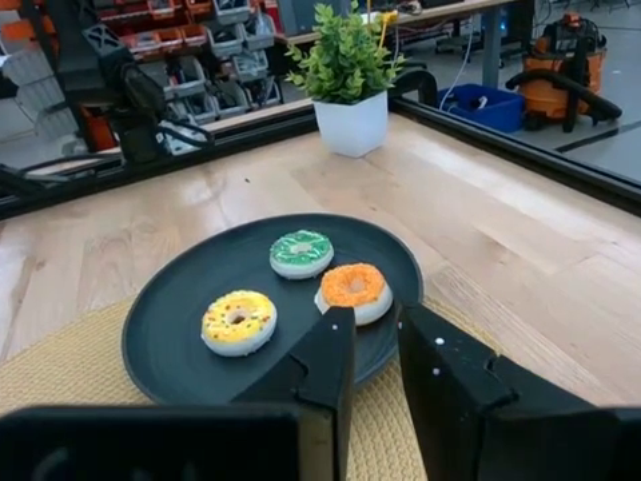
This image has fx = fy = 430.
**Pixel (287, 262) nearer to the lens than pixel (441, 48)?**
yes

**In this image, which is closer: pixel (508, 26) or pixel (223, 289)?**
It looks like pixel (223, 289) is nearer.

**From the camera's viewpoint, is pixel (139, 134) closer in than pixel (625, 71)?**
yes

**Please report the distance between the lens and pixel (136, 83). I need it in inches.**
I'd say 20.5 inches.

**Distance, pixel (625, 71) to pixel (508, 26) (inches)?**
38.2 inches

